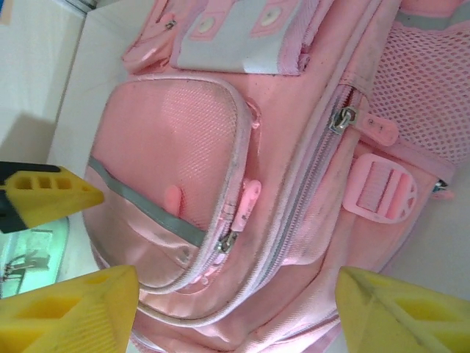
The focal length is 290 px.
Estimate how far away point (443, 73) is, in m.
0.15
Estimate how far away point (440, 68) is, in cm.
15.0
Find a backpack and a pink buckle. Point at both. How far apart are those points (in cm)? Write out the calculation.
Backpack: pixel (293, 147), depth ≈ 15.0 cm
Pink buckle: pixel (382, 187), depth ≈ 14.9 cm
Offset across the image ≈ 5.1 cm
Depth offset = 15.0 - 14.9 = 0.1 cm
Total distance = sqrt(offset across the image^2 + depth offset^2) = sqrt(5.1^2 + 0.1^2) = 5.1 cm
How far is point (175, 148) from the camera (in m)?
0.20
